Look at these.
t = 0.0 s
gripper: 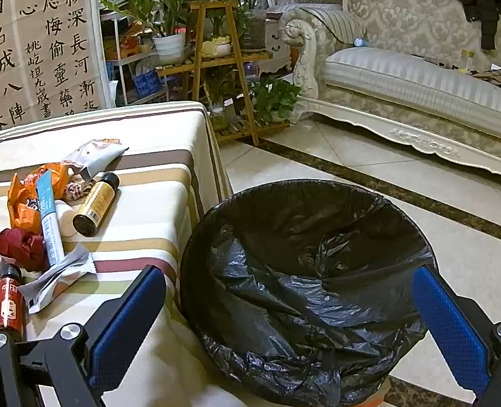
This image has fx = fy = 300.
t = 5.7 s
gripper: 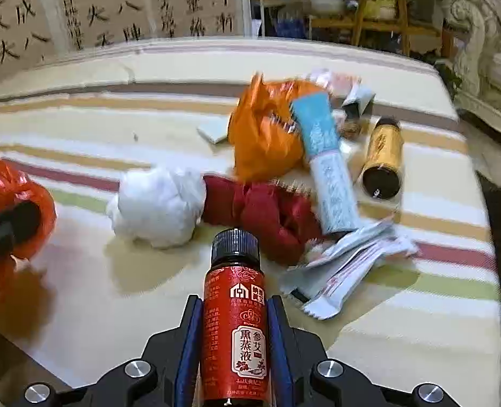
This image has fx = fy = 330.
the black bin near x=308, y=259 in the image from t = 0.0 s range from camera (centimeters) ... 42.4
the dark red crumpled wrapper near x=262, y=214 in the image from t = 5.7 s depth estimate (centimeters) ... 14.4
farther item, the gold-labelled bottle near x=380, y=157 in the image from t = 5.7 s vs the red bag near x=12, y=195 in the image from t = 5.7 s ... gold-labelled bottle
